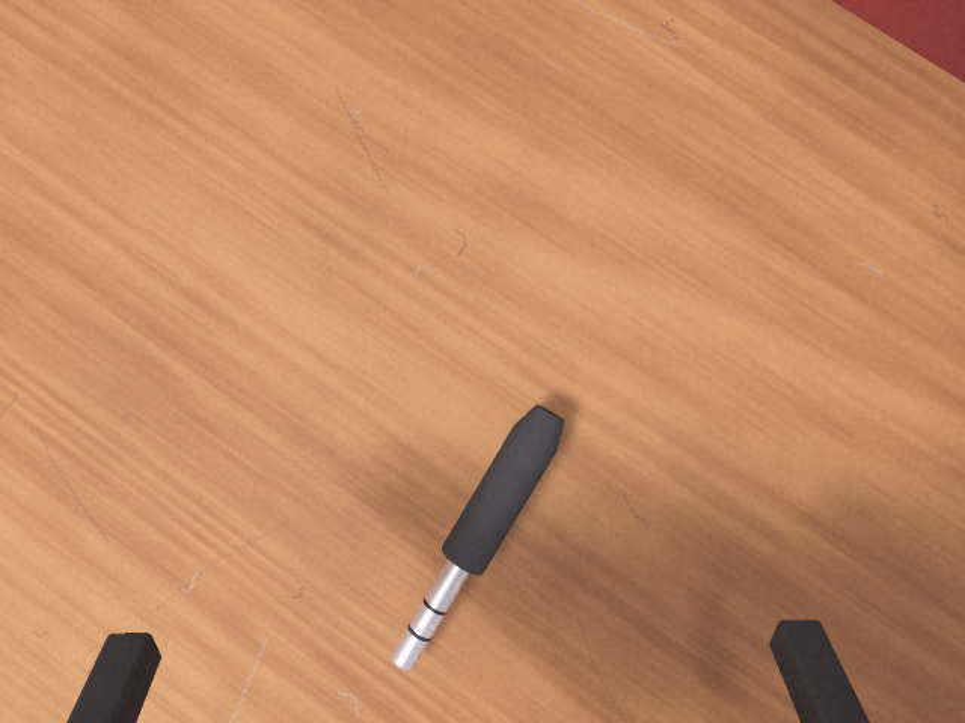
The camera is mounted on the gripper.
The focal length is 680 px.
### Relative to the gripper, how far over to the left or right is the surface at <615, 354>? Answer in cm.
My estimate is 3.6 cm to the right.

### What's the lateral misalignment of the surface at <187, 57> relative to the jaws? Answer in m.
0.069 m to the left or so.

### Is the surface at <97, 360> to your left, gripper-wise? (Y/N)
Y

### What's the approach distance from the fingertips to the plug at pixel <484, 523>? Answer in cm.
Roughly 3.9 cm.

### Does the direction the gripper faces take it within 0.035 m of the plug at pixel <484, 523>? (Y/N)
Y

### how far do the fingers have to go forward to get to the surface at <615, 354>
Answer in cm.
Looks like 6.7 cm.

